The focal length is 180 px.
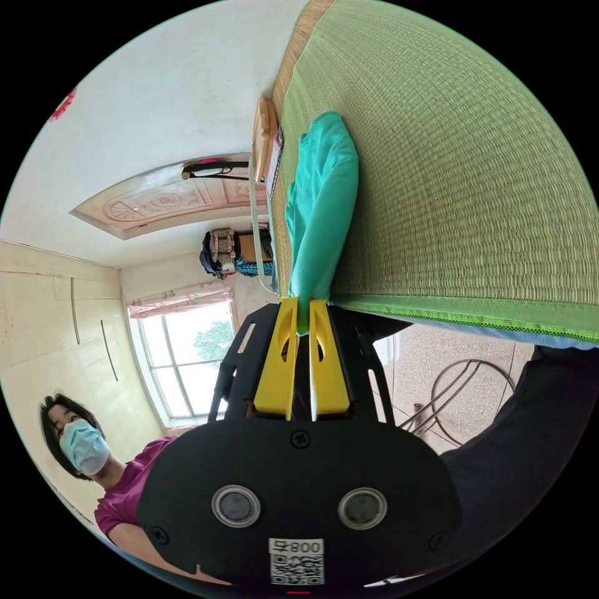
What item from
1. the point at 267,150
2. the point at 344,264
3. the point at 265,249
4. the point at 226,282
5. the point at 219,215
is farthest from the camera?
the point at 226,282

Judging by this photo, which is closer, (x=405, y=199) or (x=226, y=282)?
(x=405, y=199)

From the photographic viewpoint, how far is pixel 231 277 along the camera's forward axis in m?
3.21

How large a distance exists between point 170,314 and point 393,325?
406.9cm

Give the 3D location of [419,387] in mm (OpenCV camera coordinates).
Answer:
(707, 506, 865)

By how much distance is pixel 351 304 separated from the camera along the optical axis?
0.33 metres

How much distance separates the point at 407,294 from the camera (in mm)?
198

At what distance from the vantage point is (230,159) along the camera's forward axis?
1.05 metres

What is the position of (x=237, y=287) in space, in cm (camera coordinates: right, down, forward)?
(-128.6, -32.2, 325.8)

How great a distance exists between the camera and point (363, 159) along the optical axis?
226 mm

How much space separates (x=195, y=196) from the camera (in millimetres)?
1527

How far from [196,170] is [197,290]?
2.47 metres

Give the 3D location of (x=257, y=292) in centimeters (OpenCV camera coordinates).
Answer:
(-91.1, -21.6, 337.3)

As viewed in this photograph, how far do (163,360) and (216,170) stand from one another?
13.637ft

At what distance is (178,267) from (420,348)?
154.60 inches

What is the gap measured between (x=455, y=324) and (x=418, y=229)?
115mm

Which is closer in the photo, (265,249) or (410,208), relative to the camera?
(410,208)

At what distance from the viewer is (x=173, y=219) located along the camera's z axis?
184.0cm

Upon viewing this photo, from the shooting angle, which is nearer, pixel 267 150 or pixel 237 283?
pixel 267 150

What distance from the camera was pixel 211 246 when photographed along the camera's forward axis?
2.23 meters

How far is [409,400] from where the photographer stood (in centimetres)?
94.4

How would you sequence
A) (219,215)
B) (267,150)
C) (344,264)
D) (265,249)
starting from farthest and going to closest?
(265,249) > (219,215) > (267,150) > (344,264)

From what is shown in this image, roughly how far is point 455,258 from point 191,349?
167.92 inches
